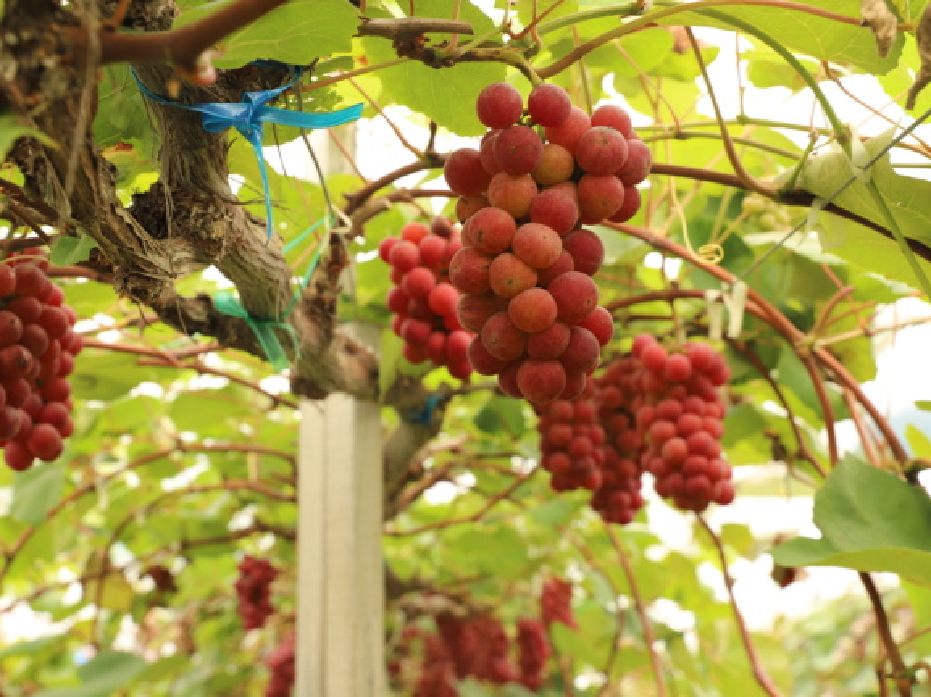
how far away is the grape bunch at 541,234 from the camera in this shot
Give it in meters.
The camera is 0.610 meters from the grape bunch at 541,234.
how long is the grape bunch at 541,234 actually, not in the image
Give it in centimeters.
Roughly 17.0 centimeters.
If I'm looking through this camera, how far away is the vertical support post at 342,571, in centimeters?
About 114.2 centimeters.
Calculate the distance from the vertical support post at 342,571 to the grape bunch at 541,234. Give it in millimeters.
approx 616 millimeters
